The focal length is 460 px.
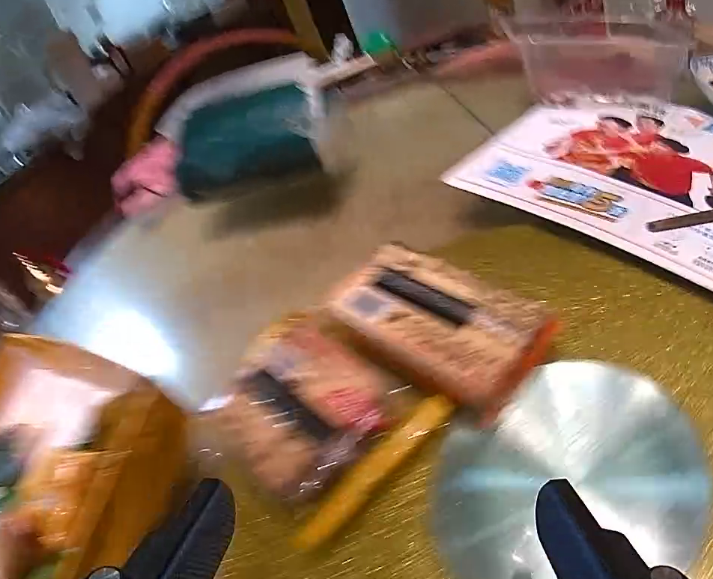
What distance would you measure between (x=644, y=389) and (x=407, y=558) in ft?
0.40

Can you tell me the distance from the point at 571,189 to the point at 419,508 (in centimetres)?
20.7

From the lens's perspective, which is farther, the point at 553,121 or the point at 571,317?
the point at 553,121

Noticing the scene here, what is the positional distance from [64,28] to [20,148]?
33.7cm

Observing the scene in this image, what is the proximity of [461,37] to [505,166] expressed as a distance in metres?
0.35

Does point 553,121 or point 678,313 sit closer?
point 678,313

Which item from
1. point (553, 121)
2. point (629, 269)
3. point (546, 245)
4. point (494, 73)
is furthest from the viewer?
point (494, 73)

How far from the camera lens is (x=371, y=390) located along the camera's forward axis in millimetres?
186

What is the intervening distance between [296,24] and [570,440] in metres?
1.64

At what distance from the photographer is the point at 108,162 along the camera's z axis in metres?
1.07

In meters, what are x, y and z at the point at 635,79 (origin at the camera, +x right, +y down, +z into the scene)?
(0.232, -0.191, 0.315)

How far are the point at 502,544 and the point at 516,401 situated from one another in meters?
0.06

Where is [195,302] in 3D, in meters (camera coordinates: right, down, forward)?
(-0.129, 0.007, 0.354)

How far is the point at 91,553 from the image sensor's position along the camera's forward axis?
0.493 ft

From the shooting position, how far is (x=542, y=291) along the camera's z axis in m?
0.22

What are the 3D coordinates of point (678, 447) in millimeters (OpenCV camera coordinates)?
(127, 58, 142)

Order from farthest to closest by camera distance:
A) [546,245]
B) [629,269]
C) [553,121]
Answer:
[553,121], [546,245], [629,269]

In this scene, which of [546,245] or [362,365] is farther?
[546,245]

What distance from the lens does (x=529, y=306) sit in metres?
0.19

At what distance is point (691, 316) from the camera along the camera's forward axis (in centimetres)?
18.2

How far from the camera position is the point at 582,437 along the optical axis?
0.16 m

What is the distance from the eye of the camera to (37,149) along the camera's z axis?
3.093ft

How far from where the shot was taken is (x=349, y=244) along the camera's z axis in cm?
33.4
